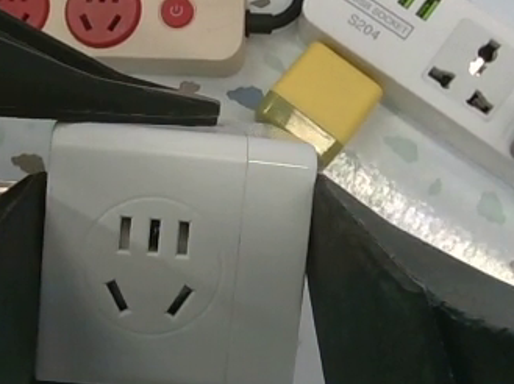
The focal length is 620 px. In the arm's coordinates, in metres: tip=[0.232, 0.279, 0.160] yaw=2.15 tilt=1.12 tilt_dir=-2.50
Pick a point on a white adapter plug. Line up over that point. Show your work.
White adapter plug: pixel (178, 227)
Spot straight below the gripper: (176, 189)
Error right in the image ≈ 0.003 m
Error up in the image ≈ -0.010 m
Image right, in the arm's axes = (cos(yaw), sin(yaw)) = (cos(2.15), sin(2.15)) = (-0.547, 0.837)
Image up, in the arm's axes = (-sin(yaw), cos(yaw)) = (-0.837, -0.547)
Move = error right × image right + error up × image up = 0.003 × (-0.547, 0.837) + (-0.010) × (-0.837, -0.547) = (0.007, 0.008) m
New position = tip + move = (0.232, 0.279) + (0.007, 0.008) = (0.239, 0.287) m
Distance to move = √(0.007² + 0.008²) = 0.011 m
Already lined up (within 0.02 m)? 0.011 < 0.02, so yes
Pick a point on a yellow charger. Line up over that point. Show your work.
Yellow charger: pixel (324, 97)
Spot straight below the gripper: (176, 189)
Error right in the image ≈ 0.048 m
Error up in the image ≈ 0.053 m
Image right, in the arm's axes = (cos(yaw), sin(yaw)) = (cos(2.15), sin(2.15)) = (-0.547, 0.837)
Image up, in the arm's axes = (-sin(yaw), cos(yaw)) = (-0.837, -0.547)
Move = error right × image right + error up × image up = 0.048 × (-0.547, 0.837) + 0.053 × (-0.837, -0.547) = (-0.071, 0.011) m
New position = tip + move = (0.232, 0.279) + (-0.071, 0.011) = (0.161, 0.290) m
Distance to move = √((-0.071)² + 0.011²) = 0.072 m
Already lined up (within 0.02 m)? 0.072 ≥ 0.02, so no
